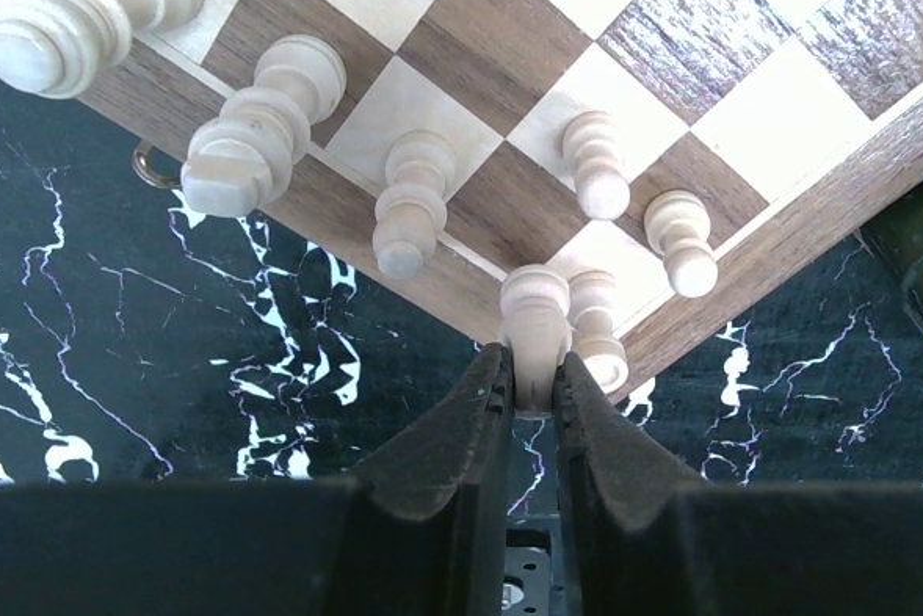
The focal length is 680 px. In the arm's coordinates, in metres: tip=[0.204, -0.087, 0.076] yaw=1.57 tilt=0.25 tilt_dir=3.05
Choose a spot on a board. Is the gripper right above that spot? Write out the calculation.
Board: at (705, 11)
Spot straight below the gripper: (531, 364)
Error right in the image: about 0.037 m
Error up in the image: about 0.065 m
Image right, in the arm's axes = (cos(yaw), sin(yaw)) = (cos(1.57), sin(1.57)) = (0.001, 1.000)
Image up, in the arm's axes = (-sin(yaw), cos(yaw)) = (-1.000, 0.001)
Move = error right * image right + error up * image up = 0.037 * (0.001, 1.000) + 0.065 * (-1.000, 0.001) = (-0.065, 0.037) m
New position = tip + move = (0.204, -0.087) + (-0.065, 0.037) = (0.139, -0.050) m
Length of the move = sqrt((-0.065)^2 + 0.037^2) = 0.075 m
Lined up (within 0.02 m)? 0.075 >= 0.02, so no
